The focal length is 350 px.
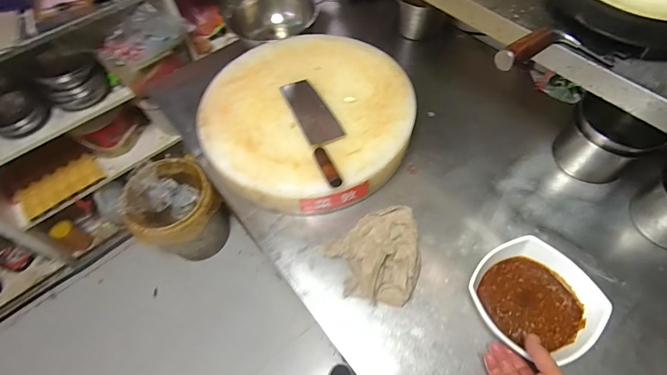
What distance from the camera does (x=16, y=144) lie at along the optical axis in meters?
1.12

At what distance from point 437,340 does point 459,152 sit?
40.5cm

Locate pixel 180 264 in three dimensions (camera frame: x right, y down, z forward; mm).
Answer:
(-675, 338, 1543)

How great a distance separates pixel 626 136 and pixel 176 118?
998 mm

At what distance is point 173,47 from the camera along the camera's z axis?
115.1cm

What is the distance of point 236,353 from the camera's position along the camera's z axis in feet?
4.56

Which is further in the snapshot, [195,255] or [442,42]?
[195,255]

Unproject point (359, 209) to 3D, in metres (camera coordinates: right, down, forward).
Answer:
(0.052, 0.046, 0.714)

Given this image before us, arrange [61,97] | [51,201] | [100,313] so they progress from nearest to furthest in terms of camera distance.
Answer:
[61,97]
[51,201]
[100,313]

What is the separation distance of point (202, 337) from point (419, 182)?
1.18 meters

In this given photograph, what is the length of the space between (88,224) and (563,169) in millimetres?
1724

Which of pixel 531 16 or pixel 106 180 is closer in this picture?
pixel 531 16

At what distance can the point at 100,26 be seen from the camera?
3.382ft

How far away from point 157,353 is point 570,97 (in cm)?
164.2

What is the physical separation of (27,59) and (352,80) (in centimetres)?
97.2

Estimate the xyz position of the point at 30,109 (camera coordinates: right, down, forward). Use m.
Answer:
(-0.993, -0.255, 1.145)

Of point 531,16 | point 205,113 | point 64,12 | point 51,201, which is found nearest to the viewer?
point 531,16

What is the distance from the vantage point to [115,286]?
152.4cm

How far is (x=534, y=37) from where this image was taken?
487mm

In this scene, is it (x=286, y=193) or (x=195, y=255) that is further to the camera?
(x=195, y=255)

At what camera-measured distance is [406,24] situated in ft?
3.28

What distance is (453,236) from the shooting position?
26.50 inches

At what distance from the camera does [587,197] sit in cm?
70.6
